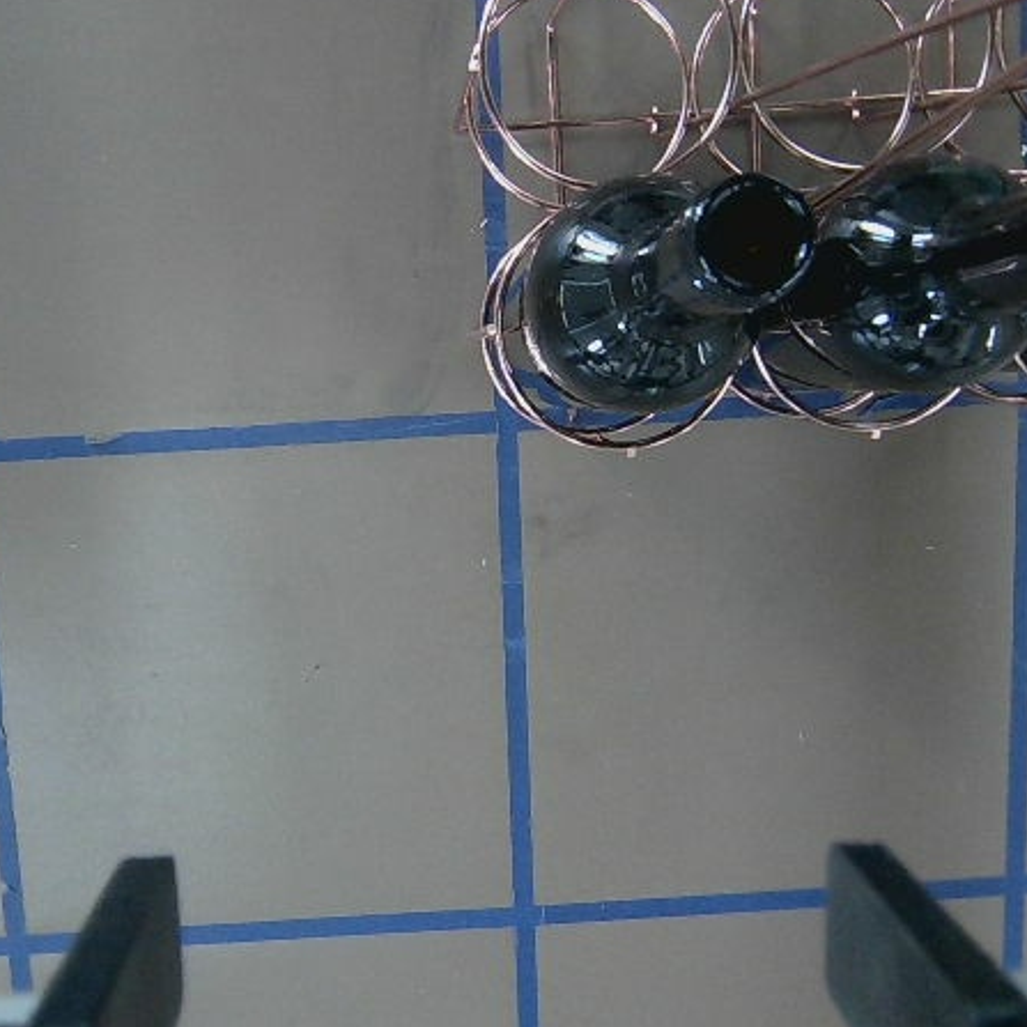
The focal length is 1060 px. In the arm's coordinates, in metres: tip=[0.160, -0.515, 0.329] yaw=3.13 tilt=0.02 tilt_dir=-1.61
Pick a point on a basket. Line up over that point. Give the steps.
Basket: pixel (596, 47)
Where the gripper would land: (445, 554)
Gap right in the picture ≈ 0.068 m
Gap up in the picture ≈ 0.223 m
Picture right, in the arm's axes = (cos(yaw), sin(yaw)) = (cos(3.13), sin(3.13)) = (-1.000, 0.012)
Picture up, in the arm's axes = (-sin(yaw), cos(yaw)) = (-0.012, -1.000)
Move = gap right × picture right + gap up × picture up = 0.068 × (-1.000, 0.012) + 0.223 × (-0.012, -1.000) = (-0.071, -0.222) m
Goal = tip + move = (0.160, -0.515) + (-0.071, -0.222) = (0.089, -0.737) m
Distance to move = √((-0.071)² + (-0.222)²) = 0.233 m
Lined up to begin with (within 0.02 m)? 0.233 ≥ 0.02, so no
